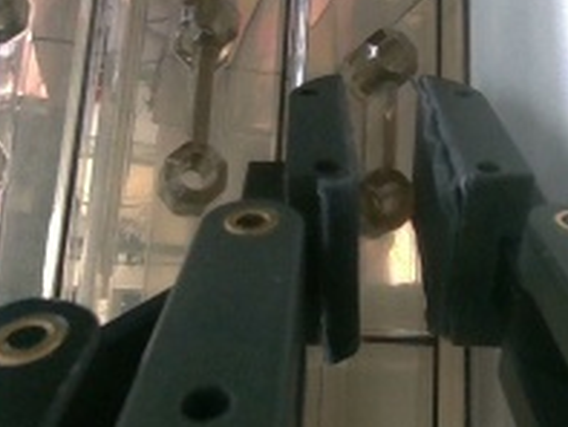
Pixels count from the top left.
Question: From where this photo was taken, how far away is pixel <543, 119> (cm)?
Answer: I'd say 9.8 centimetres.

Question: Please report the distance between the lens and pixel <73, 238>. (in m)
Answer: About 0.091 metres from the camera.

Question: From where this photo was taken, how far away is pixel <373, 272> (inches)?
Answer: 4.0 inches, roughly.

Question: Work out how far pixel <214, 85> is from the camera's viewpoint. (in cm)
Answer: About 9.7 centimetres.

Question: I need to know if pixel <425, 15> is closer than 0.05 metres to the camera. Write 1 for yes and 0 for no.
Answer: 0

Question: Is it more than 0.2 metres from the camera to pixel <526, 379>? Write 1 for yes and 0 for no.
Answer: 0

